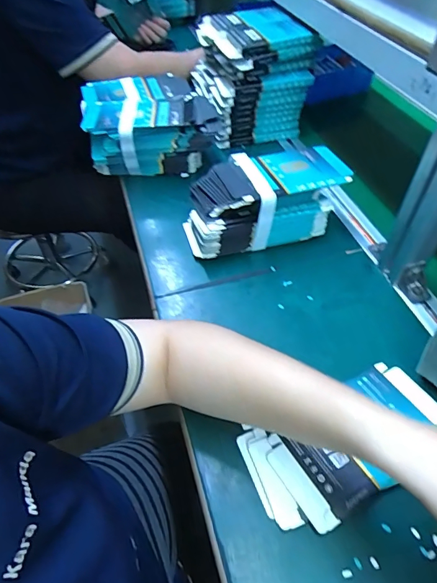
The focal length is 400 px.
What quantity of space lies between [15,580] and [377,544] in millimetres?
269

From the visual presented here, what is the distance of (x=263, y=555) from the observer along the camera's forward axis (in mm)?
322

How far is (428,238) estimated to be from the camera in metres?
0.467

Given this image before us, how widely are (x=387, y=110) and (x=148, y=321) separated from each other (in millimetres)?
794

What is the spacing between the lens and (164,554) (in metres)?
0.526

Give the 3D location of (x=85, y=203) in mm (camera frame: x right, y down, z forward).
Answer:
(-334, -222, 1007)

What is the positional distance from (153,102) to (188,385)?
500 mm

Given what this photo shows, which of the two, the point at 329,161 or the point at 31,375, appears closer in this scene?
the point at 31,375

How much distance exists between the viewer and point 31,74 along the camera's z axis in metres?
0.788

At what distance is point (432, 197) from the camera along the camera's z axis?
43.0 centimetres

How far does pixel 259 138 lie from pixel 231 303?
38.3 centimetres

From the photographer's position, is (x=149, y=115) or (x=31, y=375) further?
(x=149, y=115)

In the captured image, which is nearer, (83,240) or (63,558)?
(63,558)

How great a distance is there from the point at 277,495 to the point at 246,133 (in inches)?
23.45

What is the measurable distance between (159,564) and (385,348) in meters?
0.384

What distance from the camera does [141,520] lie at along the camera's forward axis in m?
0.532

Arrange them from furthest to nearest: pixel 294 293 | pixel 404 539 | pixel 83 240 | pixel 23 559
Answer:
pixel 83 240
pixel 294 293
pixel 404 539
pixel 23 559

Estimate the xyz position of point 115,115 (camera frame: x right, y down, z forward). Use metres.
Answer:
(-0.161, -0.274, 0.621)

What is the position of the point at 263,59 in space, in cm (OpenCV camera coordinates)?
(7.1, -36.4, 62.8)

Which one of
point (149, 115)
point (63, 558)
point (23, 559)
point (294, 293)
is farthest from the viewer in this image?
point (149, 115)

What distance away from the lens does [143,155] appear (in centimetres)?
63.5

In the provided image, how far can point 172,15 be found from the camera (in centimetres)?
116.0

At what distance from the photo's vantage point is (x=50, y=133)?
0.876 metres
